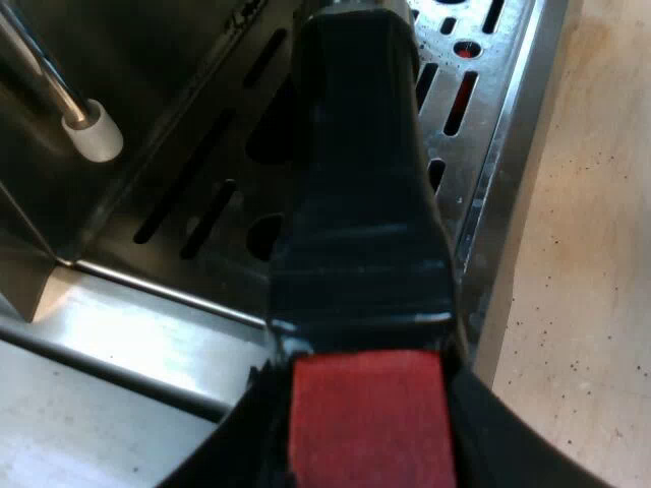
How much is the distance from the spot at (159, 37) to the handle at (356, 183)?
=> 137 millimeters
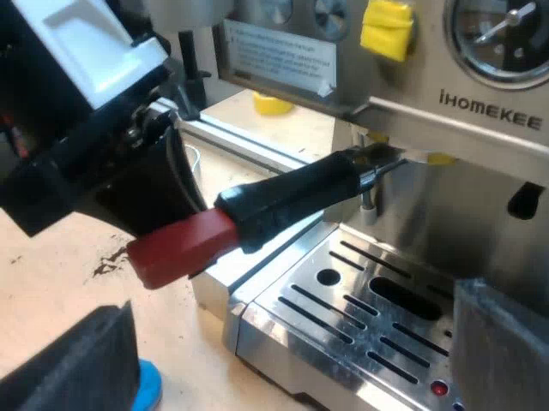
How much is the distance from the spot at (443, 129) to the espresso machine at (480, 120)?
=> 16 millimeters
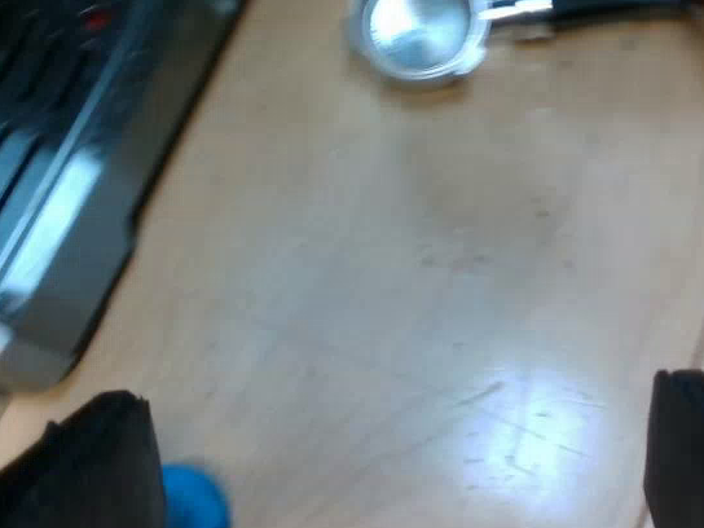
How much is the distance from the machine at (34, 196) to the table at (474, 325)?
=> 189 millimeters
